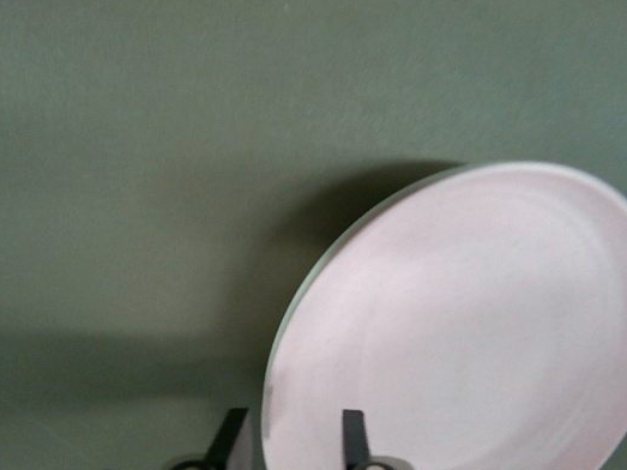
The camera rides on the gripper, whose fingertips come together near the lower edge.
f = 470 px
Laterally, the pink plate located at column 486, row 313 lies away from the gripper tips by 8 cm right.
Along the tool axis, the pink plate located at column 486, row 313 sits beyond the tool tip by 5 cm.
